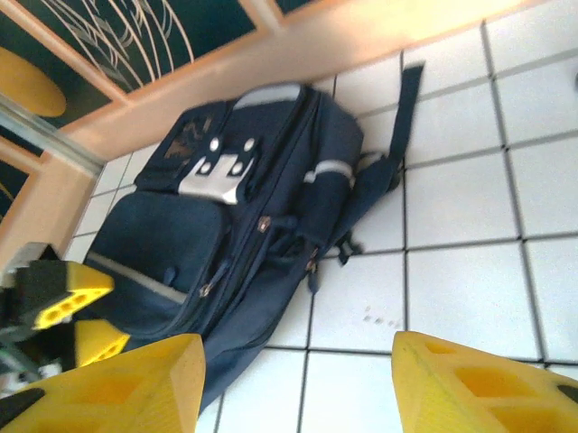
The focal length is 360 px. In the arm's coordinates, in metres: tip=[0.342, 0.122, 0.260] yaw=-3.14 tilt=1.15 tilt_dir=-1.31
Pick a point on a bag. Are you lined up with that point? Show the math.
Bag: pixel (249, 189)
Where the gripper would land if it went straight down: (462, 428)
Offset right in the picture ≈ -0.140 m
Offset up in the picture ≈ 0.224 m
Picture right, in the arm's axes = (cos(yaw), sin(yaw)) = (cos(-3.14), sin(-3.14)) = (-1.000, -0.002)
Picture up, in the arm's axes = (-sin(yaw), cos(yaw)) = (0.002, -1.000)
Move = offset right · picture right + offset up · picture up = -0.140 · (-1.000, -0.002) + 0.224 · (0.002, -1.000) = (0.140, -0.224) m
New position = tip + move = (0.342, 0.122) + (0.140, -0.224) = (0.482, -0.102) m
Distance to move = √(0.140² + (-0.224)²) = 0.264 m
Lined up (within 0.02 m)? 0.264 ≥ 0.02, so no
